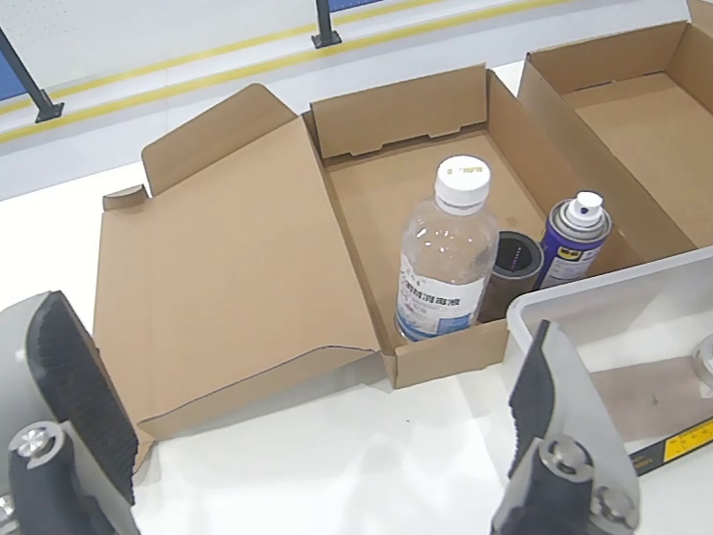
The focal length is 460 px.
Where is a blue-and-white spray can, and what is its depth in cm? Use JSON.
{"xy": [576, 231], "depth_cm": 33.2}
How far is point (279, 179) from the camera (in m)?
0.470
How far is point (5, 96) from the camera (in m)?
2.256
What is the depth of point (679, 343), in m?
0.371
